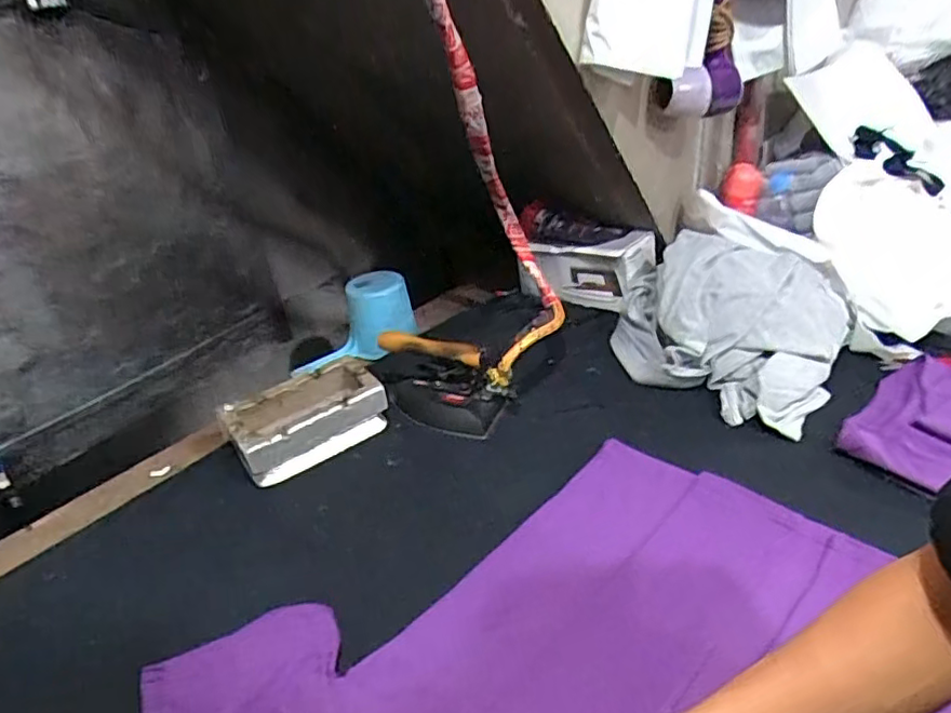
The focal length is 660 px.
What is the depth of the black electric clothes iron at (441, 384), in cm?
101.5
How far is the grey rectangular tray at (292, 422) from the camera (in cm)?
100.0
